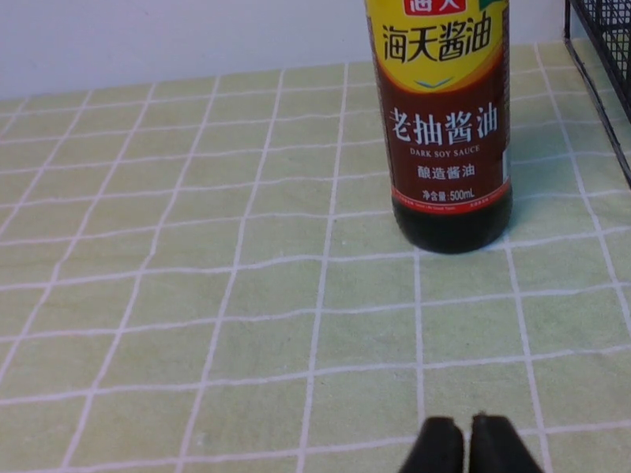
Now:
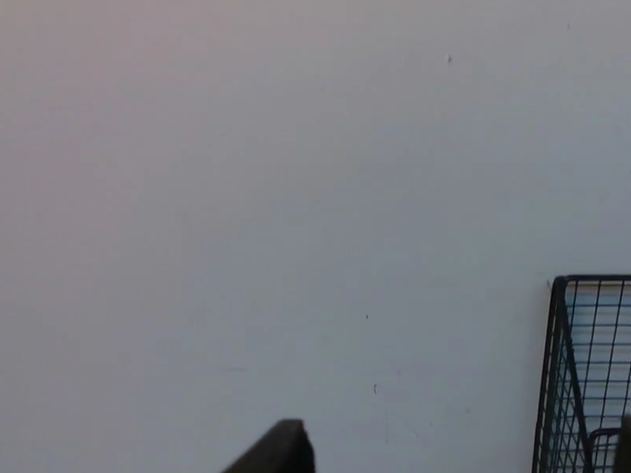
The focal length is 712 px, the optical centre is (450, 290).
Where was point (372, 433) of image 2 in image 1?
out of view
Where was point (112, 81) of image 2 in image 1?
out of view
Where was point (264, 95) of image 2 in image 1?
out of view
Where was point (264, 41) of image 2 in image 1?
out of view
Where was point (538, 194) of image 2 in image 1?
out of view
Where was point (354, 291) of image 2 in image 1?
out of view
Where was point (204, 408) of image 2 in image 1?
out of view
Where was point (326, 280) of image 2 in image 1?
out of view
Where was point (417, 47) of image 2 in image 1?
out of view
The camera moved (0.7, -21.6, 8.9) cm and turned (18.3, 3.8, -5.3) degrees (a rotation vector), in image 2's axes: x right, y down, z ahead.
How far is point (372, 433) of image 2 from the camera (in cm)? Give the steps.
In image 1: out of view, so can't triangulate
Depth by eye ~ 44.0 cm
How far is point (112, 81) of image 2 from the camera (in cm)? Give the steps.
In image 1: out of view, so can't triangulate
Depth by eye ~ 35.0 cm
